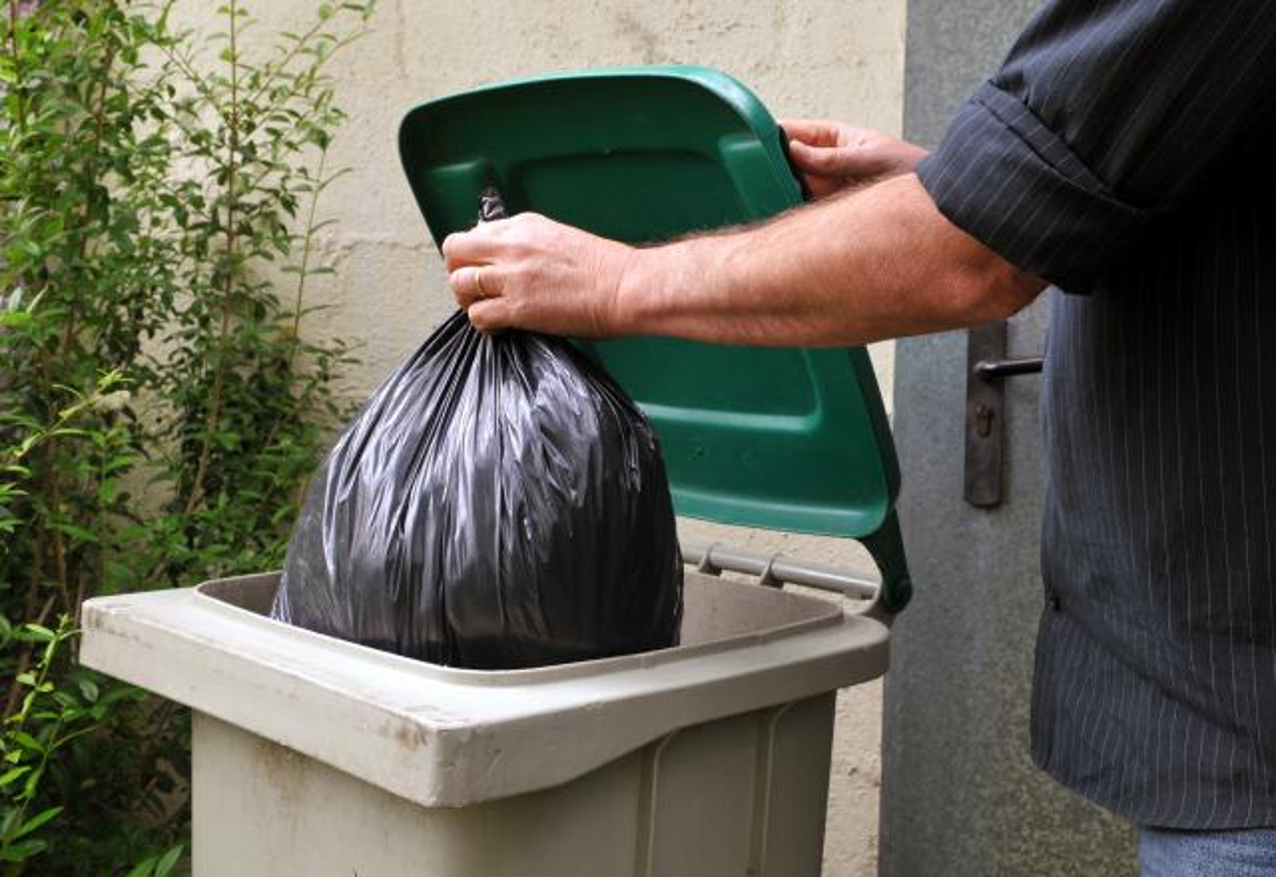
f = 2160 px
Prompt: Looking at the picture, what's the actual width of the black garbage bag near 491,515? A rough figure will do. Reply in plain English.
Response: Edge to edge, the black garbage bag near 491,515 spans 25 cm.

